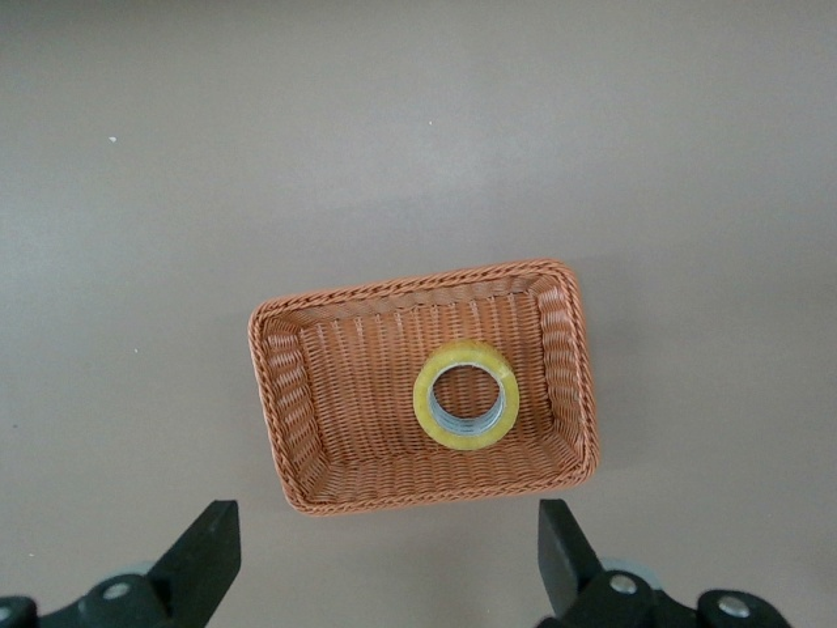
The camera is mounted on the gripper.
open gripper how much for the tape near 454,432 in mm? 110
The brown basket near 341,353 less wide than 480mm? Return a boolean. true
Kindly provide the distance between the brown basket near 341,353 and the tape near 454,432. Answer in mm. 157
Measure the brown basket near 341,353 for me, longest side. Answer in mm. 343
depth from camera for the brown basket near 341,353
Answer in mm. 588
